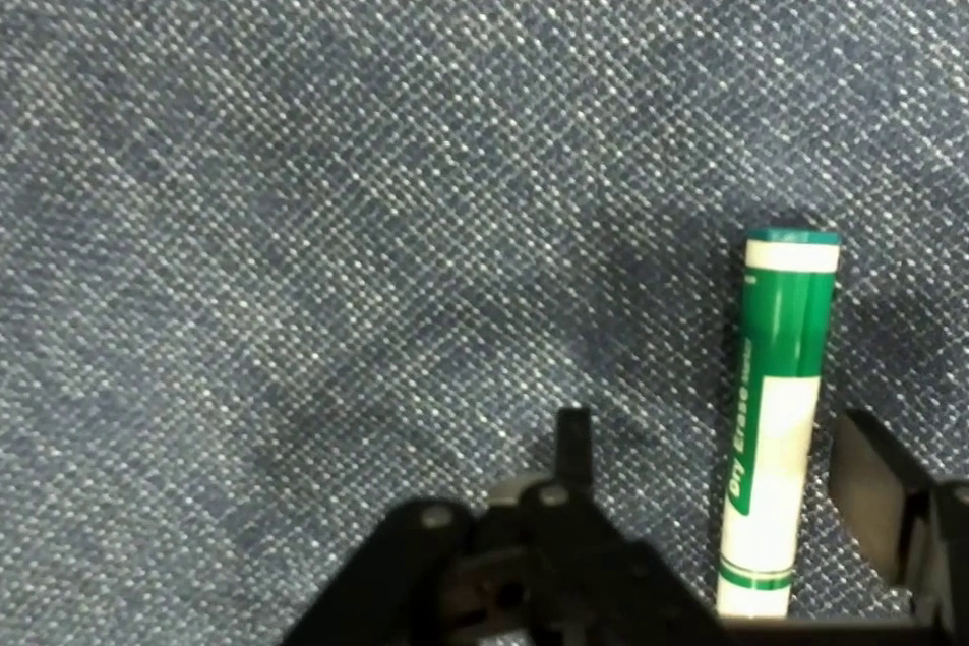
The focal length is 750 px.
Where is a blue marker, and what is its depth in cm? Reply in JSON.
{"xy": [777, 408], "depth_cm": 16.3}
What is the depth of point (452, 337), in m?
0.184
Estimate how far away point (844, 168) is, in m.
0.169
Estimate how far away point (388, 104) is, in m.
0.173
